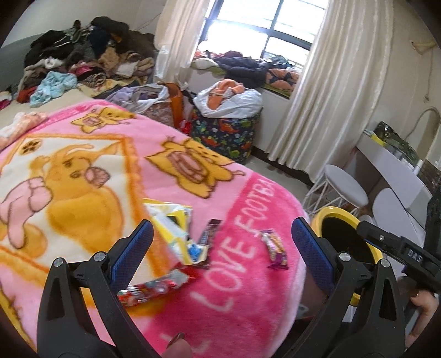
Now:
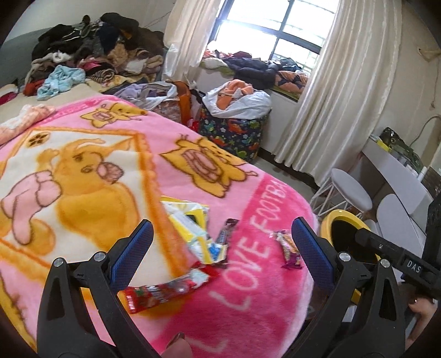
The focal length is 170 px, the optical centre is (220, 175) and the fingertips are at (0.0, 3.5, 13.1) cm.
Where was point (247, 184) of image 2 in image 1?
[234, 184]
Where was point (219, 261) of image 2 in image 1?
[199, 262]
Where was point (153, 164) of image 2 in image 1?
[139, 167]
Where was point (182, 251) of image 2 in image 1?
[165, 252]
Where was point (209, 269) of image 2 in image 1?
[189, 270]
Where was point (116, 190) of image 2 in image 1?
[102, 194]
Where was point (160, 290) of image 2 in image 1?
[139, 289]
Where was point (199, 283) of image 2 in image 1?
[180, 284]
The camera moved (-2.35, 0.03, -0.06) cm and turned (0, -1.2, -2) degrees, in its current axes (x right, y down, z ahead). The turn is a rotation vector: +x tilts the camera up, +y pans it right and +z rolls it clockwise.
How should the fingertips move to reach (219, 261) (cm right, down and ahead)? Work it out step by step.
In image 1: (199, 262)
Lens distortion: too large to triangulate
Estimated depth ≈ 18.9 cm
Right of the camera ≈ -0.1 cm
Down from the camera ≈ 10.5 cm
From the fingertips = (right, down, depth) - fingertips = (-0.1, 10.5, 18.9) - (0.0, 3.5, 13.1) = (-0.1, 7.0, 5.8) cm
Between the fingers? no
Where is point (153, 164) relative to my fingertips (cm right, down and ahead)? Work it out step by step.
In image 1: (139, 167)
Lens distortion: small
Without the rotation = (139, 167) rotated by (0, 1.2, 2) degrees = (144, 164)
Disparity in x = 144 - 153 = -9 px, too small to triangulate
Estimated depth ≈ 30.9 cm
Right of the camera ≈ -12.8 cm
Down from the camera ≈ -2.1 cm
From the fingertips = (right, down, depth) - fingertips = (-12.8, -2.1, 30.9) - (0.0, 3.5, 13.1) = (-12.8, -5.6, 17.8) cm
Between the fingers? no
